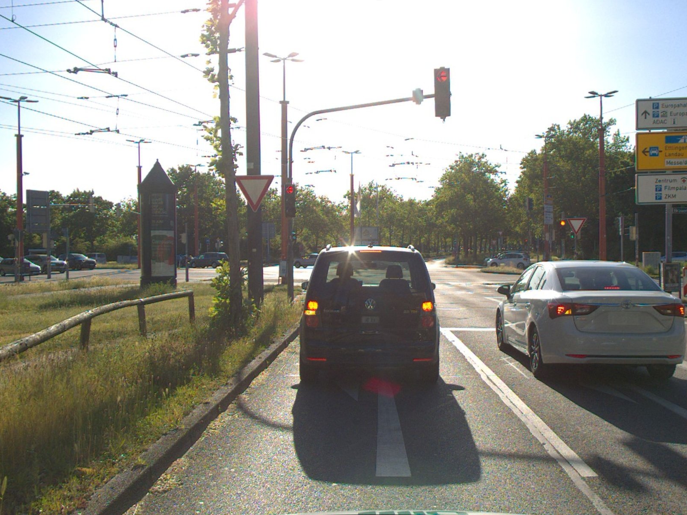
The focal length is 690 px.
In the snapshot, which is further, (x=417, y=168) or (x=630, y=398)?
(x=417, y=168)

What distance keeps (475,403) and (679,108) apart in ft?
59.9

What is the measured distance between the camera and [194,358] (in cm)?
869

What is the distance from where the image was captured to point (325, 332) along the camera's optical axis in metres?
8.05

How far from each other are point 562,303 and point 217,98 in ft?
24.0

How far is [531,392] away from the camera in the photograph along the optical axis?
25.5 ft

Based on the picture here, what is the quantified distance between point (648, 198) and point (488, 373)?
1558 cm

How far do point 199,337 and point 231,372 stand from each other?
253 centimetres

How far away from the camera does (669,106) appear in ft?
71.5

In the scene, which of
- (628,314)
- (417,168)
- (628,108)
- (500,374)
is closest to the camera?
(628,314)

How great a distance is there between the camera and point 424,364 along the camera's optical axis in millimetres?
8002

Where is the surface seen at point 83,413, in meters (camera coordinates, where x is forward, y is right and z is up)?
(5.62, -2.06, -1.18)

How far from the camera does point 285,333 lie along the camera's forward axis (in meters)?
12.4

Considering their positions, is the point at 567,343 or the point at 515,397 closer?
the point at 515,397

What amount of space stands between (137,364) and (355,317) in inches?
98.9

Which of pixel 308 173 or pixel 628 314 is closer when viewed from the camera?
pixel 628 314

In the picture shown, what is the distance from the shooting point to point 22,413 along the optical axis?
198 inches

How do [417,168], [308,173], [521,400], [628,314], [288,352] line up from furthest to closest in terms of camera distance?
[417,168], [308,173], [288,352], [628,314], [521,400]

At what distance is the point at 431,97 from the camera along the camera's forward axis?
17.2 metres

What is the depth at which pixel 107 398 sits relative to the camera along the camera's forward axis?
633cm

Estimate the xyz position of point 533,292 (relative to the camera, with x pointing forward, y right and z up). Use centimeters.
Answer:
(960, 265, -47)

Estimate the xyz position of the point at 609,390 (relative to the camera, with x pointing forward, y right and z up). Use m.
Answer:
(7.92, 3.08, -1.47)

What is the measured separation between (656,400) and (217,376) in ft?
15.9
